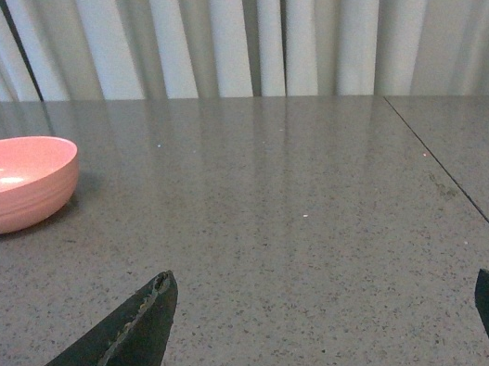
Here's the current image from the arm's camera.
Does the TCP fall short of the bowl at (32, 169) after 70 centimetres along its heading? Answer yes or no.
No
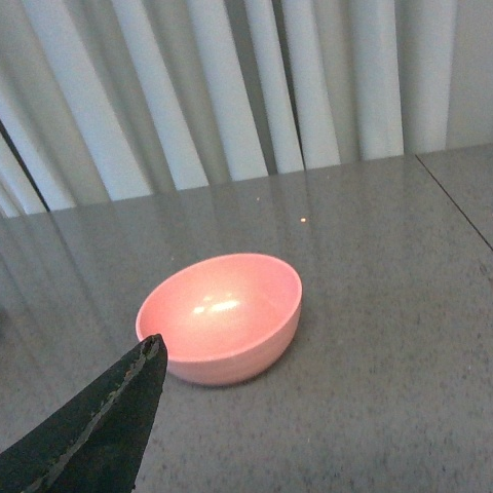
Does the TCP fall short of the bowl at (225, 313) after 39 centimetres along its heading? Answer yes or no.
No
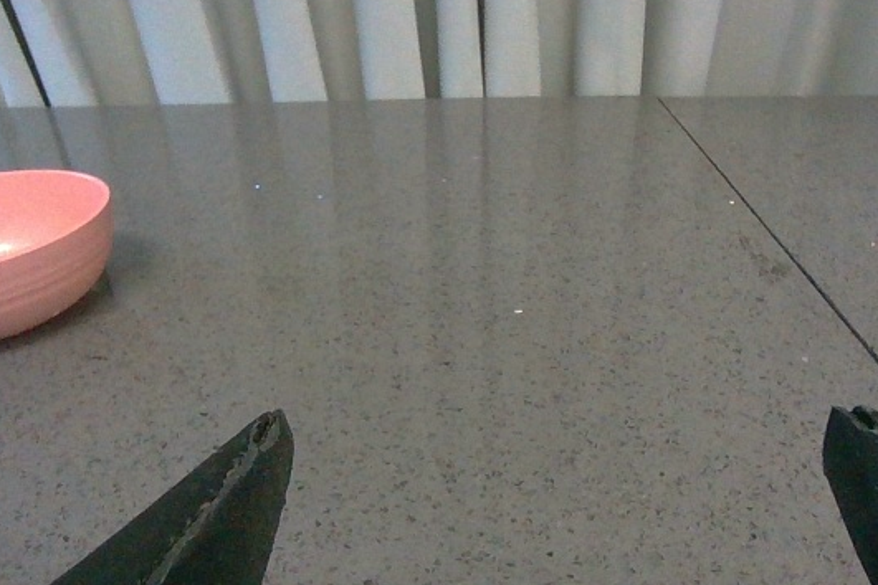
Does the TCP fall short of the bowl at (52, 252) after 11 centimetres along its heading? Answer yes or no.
Yes
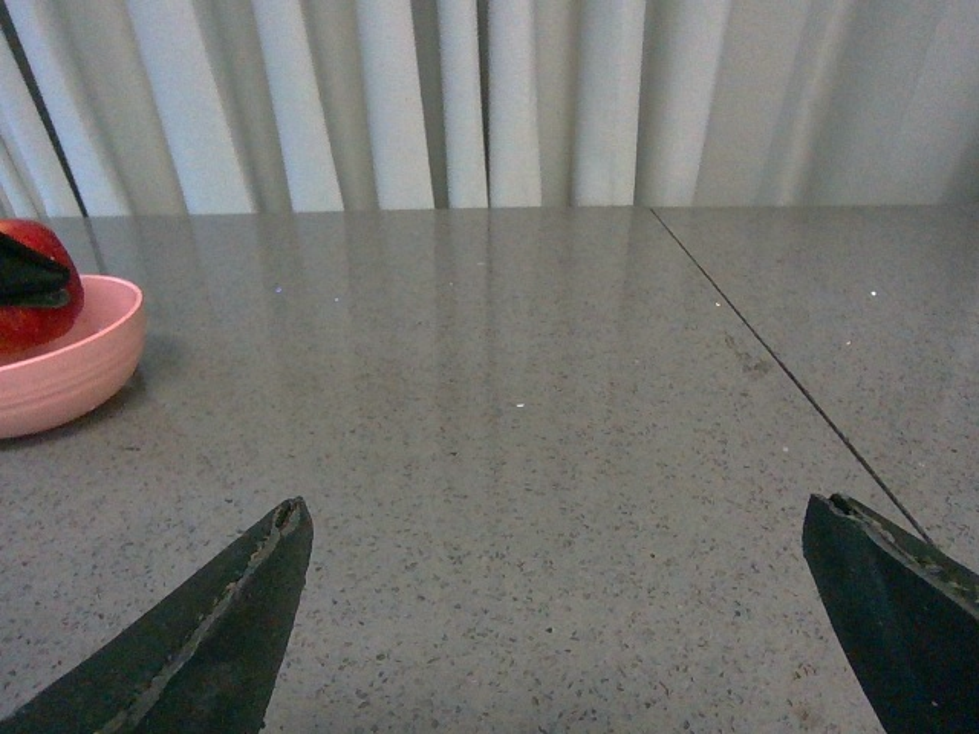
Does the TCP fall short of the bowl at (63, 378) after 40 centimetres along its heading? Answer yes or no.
No
